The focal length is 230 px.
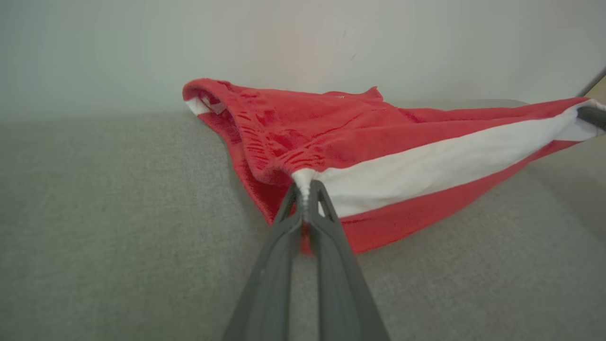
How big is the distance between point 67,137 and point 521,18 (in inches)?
30.10

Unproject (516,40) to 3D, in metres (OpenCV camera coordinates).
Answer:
(0.486, -0.280, 0.499)

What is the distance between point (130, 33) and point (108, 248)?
246 mm

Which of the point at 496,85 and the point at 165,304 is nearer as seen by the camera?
the point at 165,304

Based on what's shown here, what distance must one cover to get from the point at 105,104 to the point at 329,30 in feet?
1.043

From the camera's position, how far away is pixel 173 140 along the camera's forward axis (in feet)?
0.673

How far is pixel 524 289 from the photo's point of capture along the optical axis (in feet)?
0.497

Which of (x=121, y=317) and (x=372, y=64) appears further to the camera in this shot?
(x=372, y=64)

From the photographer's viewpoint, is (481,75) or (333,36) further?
(481,75)

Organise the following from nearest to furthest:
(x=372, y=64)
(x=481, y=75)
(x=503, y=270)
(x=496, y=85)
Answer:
(x=503, y=270) < (x=372, y=64) < (x=481, y=75) < (x=496, y=85)

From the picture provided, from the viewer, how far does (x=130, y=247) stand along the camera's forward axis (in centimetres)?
12.6

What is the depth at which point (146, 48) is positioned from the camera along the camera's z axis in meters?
0.266

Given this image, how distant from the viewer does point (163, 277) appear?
0.386 feet

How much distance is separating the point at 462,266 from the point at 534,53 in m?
0.713

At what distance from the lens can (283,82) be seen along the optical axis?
1.193 feet

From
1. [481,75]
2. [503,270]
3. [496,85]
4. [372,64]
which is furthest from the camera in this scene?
[496,85]

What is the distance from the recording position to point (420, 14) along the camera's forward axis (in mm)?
369

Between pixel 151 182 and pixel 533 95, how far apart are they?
1010 mm

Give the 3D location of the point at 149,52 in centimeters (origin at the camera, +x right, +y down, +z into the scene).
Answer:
(-18.2, -13.3, 27.0)

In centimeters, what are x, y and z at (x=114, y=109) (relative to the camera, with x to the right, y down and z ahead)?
(-24.7, -7.2, 29.6)

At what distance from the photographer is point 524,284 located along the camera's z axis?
15.4 centimetres

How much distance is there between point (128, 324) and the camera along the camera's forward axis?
0.328 ft

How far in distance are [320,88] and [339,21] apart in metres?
0.104
